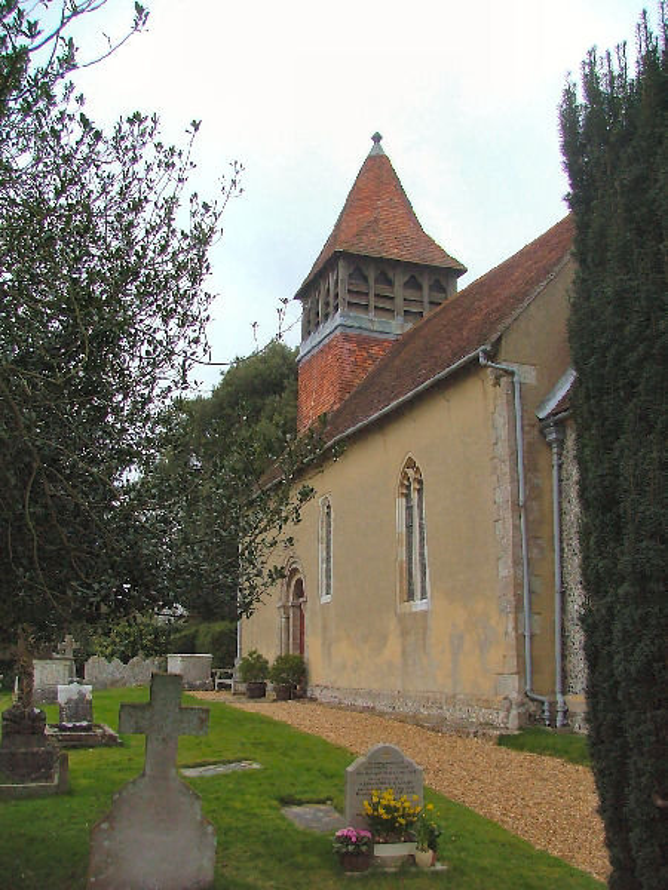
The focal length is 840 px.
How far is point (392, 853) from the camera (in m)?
5.621
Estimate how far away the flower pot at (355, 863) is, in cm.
547.3
